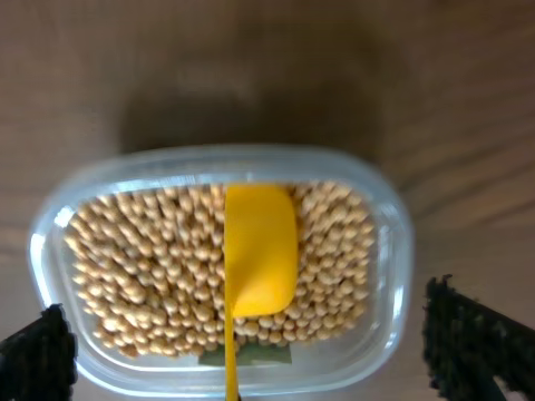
For a grab at the centre of this view, which way would the grab be too far relative to the beans, left or right?
Right
For 'the gripper does not have the beans on its ___ side' to be accurate in the camera view, which word goes in the blank, left or right?
Right
